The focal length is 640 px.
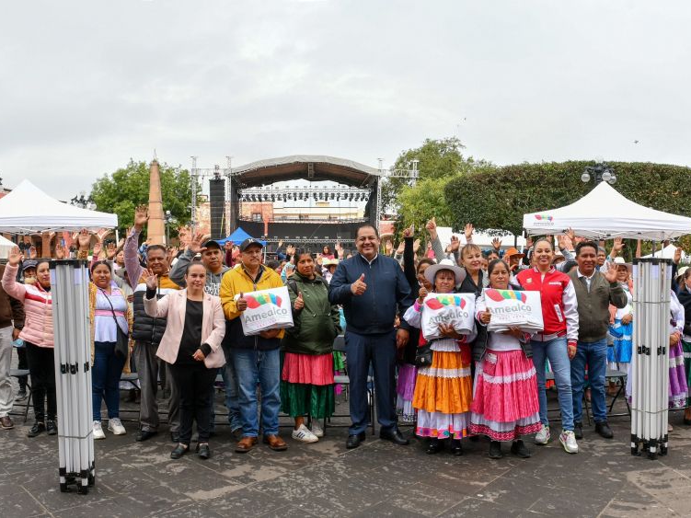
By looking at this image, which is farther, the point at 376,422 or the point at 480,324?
the point at 376,422

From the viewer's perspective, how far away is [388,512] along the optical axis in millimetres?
4153

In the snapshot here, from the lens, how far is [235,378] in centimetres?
592

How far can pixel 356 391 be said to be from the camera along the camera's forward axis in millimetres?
5809

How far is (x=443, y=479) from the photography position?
479 centimetres

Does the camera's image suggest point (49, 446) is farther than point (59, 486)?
Yes

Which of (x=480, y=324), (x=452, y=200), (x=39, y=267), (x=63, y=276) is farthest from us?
(x=452, y=200)

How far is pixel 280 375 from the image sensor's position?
5.93m

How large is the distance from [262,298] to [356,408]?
1.35 meters

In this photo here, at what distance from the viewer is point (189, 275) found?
17.5 feet

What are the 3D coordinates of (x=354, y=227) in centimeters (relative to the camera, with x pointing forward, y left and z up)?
(3882, -57, 189)

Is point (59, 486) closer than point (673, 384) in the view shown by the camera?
Yes

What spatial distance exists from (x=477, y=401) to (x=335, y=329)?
1548 millimetres

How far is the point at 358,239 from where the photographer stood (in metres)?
5.73

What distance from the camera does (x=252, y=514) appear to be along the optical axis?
4167 mm

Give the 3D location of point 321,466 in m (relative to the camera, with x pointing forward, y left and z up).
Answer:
(5.17, 0.19, -1.66)

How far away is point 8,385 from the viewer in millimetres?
6551

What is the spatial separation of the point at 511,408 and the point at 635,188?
23810mm

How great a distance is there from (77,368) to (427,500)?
8.33 ft

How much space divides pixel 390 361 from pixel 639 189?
77.5 ft

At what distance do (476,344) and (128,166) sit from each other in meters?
49.8

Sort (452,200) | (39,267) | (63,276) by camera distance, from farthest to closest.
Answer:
(452,200), (39,267), (63,276)

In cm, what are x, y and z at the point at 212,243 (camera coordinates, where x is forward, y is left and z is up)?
(616, 126, 15)
